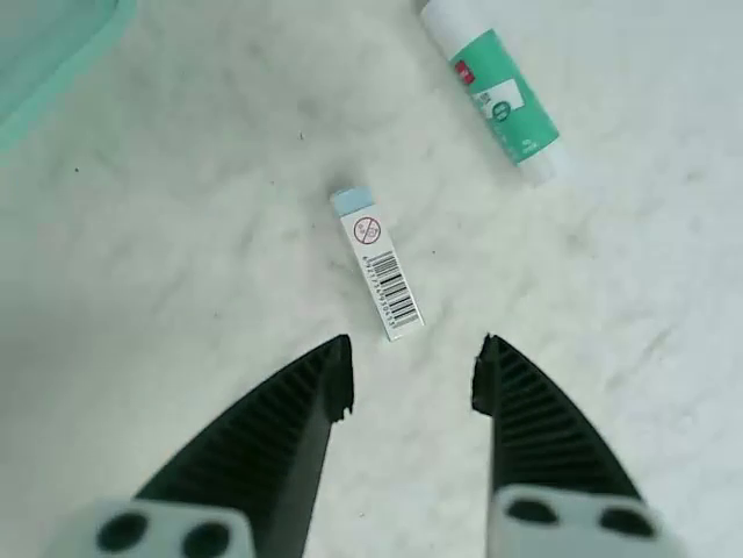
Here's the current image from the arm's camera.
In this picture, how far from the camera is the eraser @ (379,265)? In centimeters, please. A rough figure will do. Somewhere near 20 cm.
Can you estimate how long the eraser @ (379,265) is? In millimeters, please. around 59 mm
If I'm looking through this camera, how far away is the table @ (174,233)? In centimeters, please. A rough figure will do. Approximately 20 cm.
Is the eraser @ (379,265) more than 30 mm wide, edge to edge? No
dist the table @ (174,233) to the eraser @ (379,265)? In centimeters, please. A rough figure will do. My estimate is 8 cm.
